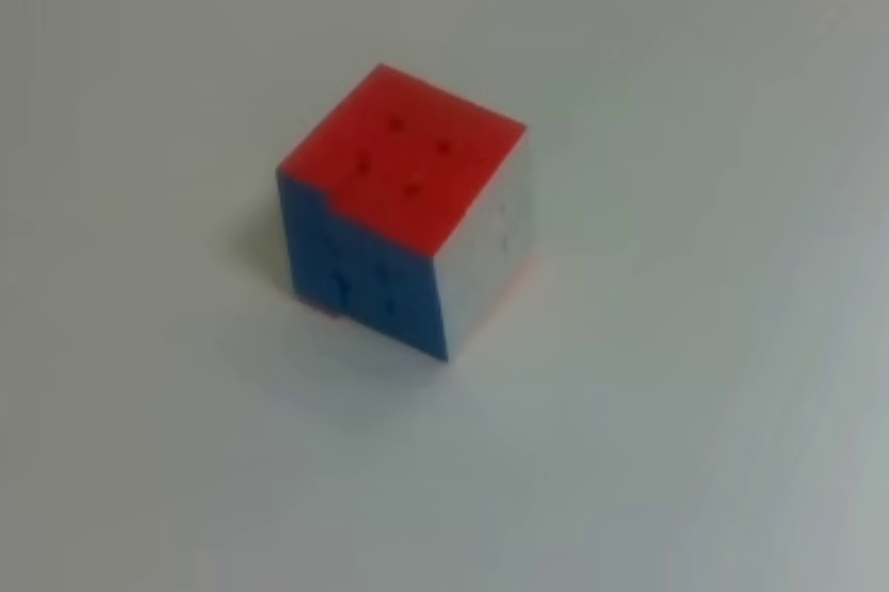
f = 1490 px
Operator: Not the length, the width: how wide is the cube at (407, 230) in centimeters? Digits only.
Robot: 7.6
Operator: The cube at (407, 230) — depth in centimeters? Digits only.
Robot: 40.8
